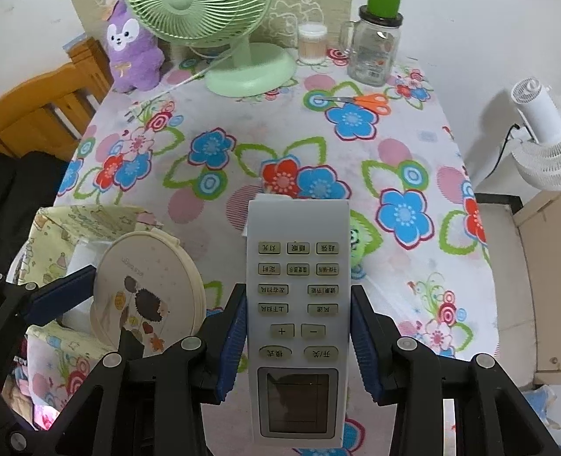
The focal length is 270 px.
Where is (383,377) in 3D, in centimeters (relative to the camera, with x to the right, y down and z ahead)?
(2.9, 4.3, 6.4)

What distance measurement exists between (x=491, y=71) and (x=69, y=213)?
0.895 meters

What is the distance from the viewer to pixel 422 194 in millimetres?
328

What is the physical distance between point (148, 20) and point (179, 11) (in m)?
0.062

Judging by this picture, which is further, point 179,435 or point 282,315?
point 282,315

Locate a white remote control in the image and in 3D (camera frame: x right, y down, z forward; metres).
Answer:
[298,318], at (0.007, 0.038, 0.107)

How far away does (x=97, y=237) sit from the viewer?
0.298 metres

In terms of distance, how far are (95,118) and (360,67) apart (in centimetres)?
54.8

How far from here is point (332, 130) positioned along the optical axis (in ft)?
1.246

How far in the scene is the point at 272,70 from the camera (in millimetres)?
423

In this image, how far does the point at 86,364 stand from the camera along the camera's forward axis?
7.53 inches

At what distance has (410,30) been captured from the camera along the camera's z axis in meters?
0.410

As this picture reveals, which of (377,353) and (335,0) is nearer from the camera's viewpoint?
(377,353)

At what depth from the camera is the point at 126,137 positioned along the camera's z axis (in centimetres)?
41.4

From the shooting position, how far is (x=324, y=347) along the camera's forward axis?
4.09 inches

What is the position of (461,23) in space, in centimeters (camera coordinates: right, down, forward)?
(38.3, -44.5, 35.5)

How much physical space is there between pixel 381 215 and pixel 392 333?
26.0 cm

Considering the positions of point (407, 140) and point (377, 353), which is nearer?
point (377, 353)
